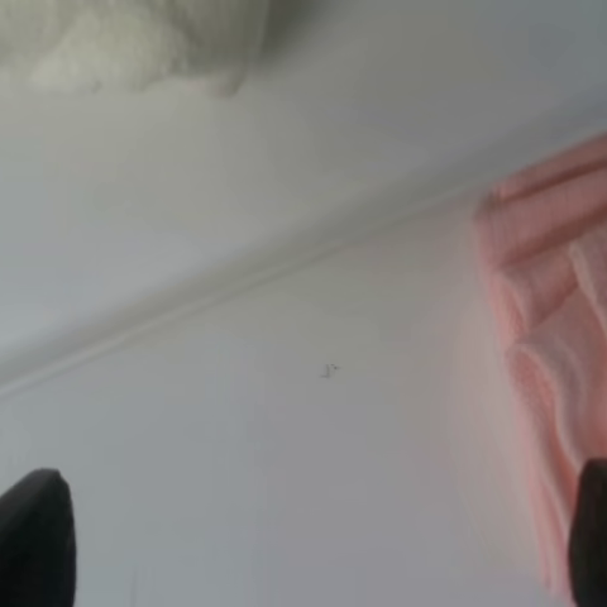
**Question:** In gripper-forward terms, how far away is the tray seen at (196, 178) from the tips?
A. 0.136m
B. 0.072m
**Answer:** B

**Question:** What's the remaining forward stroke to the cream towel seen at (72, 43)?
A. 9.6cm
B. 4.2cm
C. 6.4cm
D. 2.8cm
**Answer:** D

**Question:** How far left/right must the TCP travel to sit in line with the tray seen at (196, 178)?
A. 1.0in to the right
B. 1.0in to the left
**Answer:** B

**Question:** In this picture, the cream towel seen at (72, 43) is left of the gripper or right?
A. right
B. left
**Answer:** B

